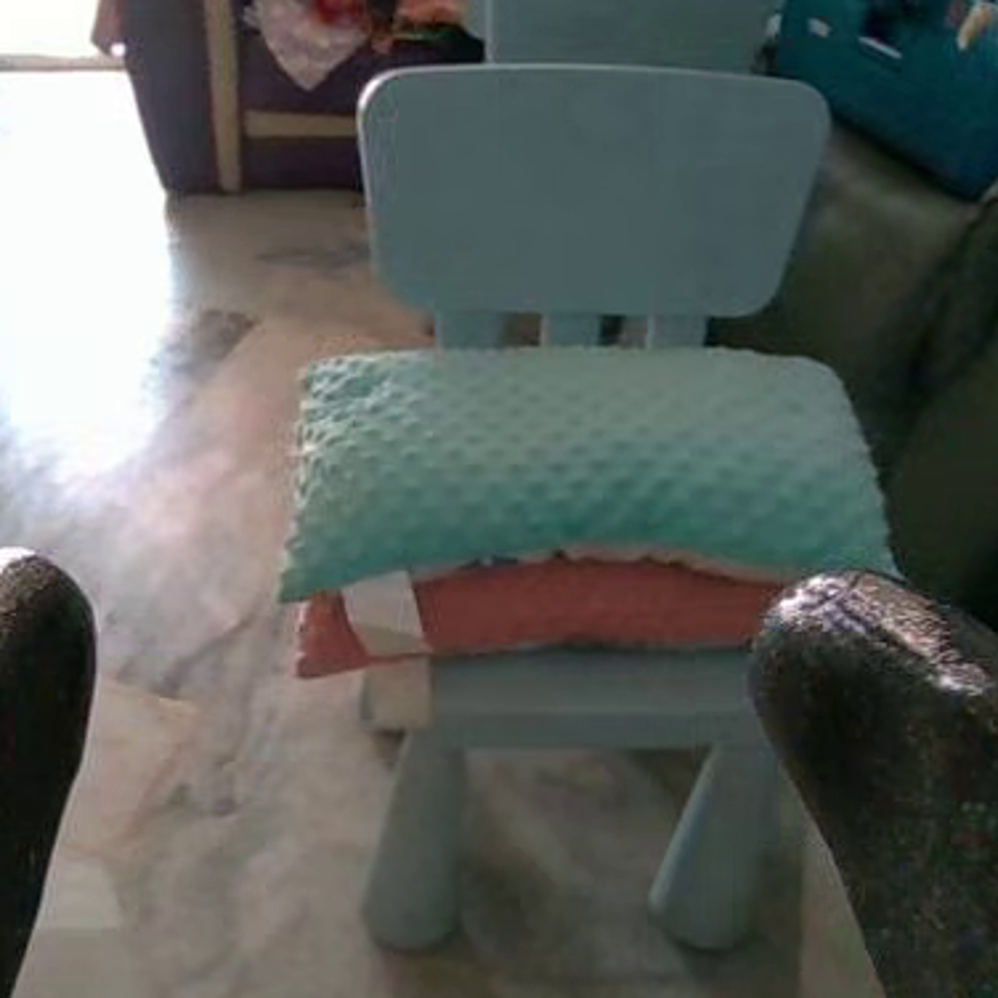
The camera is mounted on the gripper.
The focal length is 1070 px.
the turquoise pillow longest dimension: 0.408 metres
